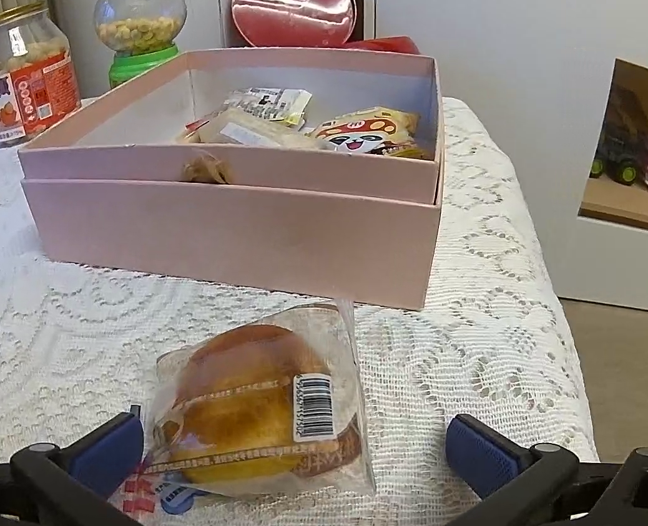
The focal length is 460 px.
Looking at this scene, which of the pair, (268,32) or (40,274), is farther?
(268,32)

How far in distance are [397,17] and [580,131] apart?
1.267ft

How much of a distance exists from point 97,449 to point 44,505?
3.4 centimetres

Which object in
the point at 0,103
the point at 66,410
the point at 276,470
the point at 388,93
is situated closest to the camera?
the point at 276,470

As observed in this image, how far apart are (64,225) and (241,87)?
194mm

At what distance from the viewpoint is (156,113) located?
31.1 centimetres

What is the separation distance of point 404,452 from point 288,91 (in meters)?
0.282

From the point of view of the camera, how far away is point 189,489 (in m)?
0.127

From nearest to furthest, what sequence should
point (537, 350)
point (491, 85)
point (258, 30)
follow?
point (537, 350), point (258, 30), point (491, 85)

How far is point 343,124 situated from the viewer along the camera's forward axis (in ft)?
0.953

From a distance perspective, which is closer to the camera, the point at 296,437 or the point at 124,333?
the point at 296,437

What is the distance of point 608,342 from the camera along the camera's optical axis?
2.953ft

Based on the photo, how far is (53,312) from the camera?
0.195 meters

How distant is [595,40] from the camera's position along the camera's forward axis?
0.640 metres

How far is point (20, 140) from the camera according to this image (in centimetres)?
39.0

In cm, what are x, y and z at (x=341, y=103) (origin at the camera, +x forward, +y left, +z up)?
(33.6, -1.5, 12.0)

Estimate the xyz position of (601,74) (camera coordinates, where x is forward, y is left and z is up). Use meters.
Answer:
(0.675, -0.496, 0.345)

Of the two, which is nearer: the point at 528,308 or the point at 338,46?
the point at 528,308

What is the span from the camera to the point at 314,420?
0.359ft

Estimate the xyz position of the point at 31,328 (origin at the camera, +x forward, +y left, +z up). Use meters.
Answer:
(0.186, 0.137, -0.028)

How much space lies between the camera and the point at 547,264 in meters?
0.941

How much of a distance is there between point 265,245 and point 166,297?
2.10 inches
